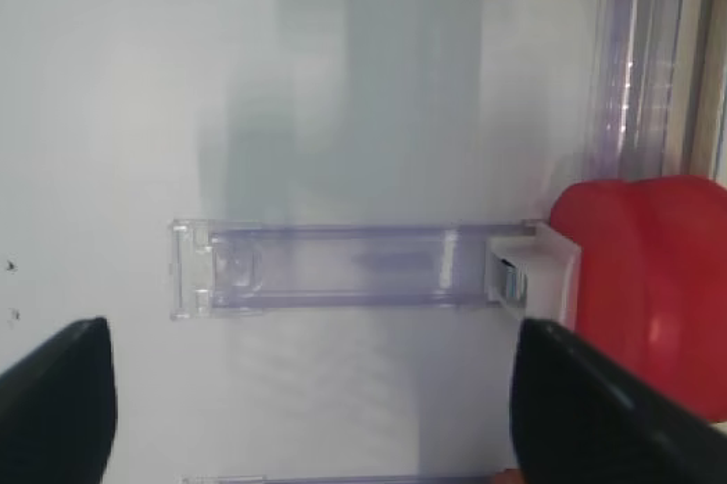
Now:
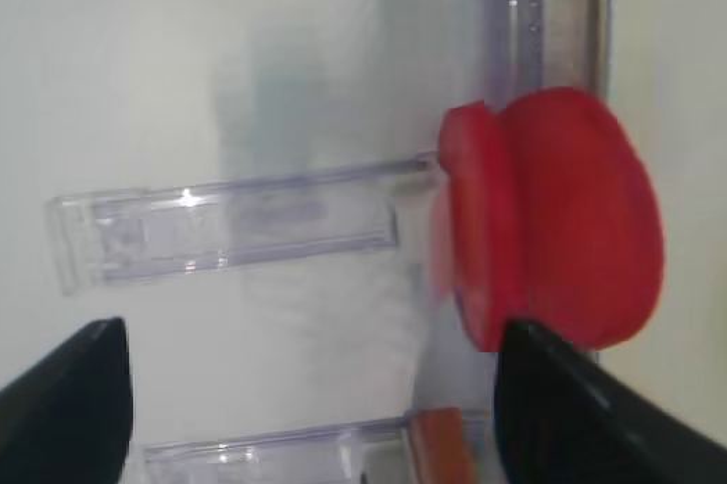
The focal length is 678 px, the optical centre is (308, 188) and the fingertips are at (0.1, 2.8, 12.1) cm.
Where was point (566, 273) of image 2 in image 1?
[709, 348]
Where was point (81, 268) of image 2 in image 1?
[187, 292]
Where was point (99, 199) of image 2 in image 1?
[217, 227]
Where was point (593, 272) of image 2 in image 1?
out of view
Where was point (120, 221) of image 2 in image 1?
[233, 251]
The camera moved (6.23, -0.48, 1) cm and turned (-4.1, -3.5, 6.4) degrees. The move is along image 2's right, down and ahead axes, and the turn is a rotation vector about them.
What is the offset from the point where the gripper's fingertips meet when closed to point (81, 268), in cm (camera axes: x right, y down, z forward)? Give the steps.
Match in image 1: (187, 292)
Lens distortion: small
Corrected for the turn = (187, 292) rotated by (4.1, 3.5, -6.4) degrees = (240, 253)
Shift in x = 240 - 81 = 159 px
Pixels from centre = 240 - 308 = -68 px
Depth = (focal length * move right - pixels from centre * move ahead) / shift = (678 * 6.23 - (-68) * 1) / 159 = (4223.94 - (-68)) / 159 = 4291.94 / 159 = 27.0 cm
Right of the camera = (x - centre x) * depth / focal length = (81 - 308) * 27.0 / 678 = -9.0 cm
Down from the camera = (y - centre y) * depth / focal length = (268 - 188) * 27.0 / 678 = 3.2 cm
From the fingertips = (right, down, depth) - fingertips = (-9.0, 3.2, 27.0) - (0.1, 2.8, 12.1) = (-9.1, 0.4, 14.9) cm
Between the fingers? no
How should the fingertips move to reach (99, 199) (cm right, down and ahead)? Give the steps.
Match in image 1: (217, 227)
Lens distortion: small
Corrected for the turn = (217, 227) rotated by (4.1, 3.5, -6.4) degrees = (261, 186)
Shift in x = 261 - 99 = 162 px
Pixels from centre = 261 - 308 = -47 px
Depth = (focal length * move right - pixels from centre * move ahead) / shift = (678 * 6.23 - (-47) * 1) / 162 = (4223.94 - (-47)) / 162 = 4270.94 / 162 = 26.4 cm
Right of the camera = (x - centre x) * depth / focal length = (99 - 308) * 26.4 / 678 = -8.1 cm
Down from the camera = (y - centre y) * depth / focal length = (199 - 188) * 26.4 / 678 = 0.4 cm
From the fingertips = (right, down, depth) - fingertips = (-8.1, 0.4, 26.4) - (0.1, 2.8, 12.1) = (-8.2, -2.4, 14.3) cm
Between the fingers? no
